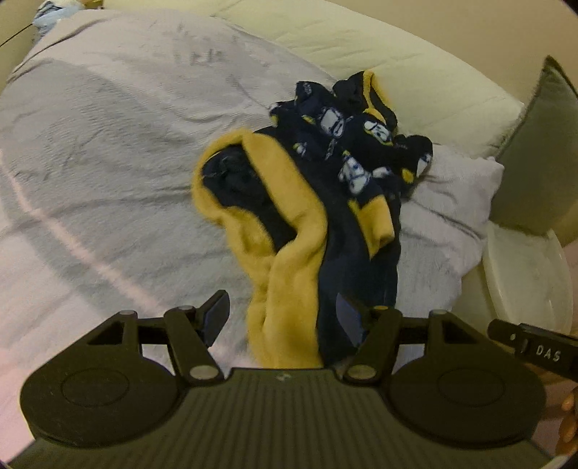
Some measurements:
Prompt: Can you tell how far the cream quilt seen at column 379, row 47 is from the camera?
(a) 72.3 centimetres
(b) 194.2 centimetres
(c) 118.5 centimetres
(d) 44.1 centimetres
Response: (d) 44.1 centimetres

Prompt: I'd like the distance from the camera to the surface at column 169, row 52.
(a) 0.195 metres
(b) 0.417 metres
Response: (b) 0.417 metres

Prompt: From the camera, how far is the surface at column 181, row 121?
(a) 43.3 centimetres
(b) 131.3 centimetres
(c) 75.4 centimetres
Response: (a) 43.3 centimetres

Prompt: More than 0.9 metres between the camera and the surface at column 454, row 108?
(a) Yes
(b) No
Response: (b) No

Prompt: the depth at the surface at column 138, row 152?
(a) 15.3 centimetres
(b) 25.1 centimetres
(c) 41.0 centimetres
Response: (c) 41.0 centimetres

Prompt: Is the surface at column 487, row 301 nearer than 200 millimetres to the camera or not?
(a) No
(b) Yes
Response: (a) No

